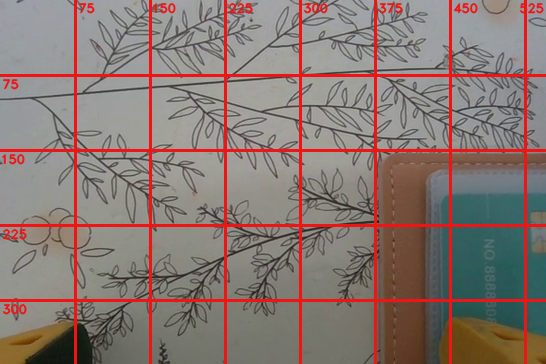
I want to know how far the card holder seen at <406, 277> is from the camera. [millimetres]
103 millimetres
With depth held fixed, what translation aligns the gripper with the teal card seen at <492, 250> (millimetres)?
right: 62 millimetres; up: 18 millimetres
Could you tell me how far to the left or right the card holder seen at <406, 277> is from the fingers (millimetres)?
right: 41 millimetres
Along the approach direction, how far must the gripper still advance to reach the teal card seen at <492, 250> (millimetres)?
14 millimetres
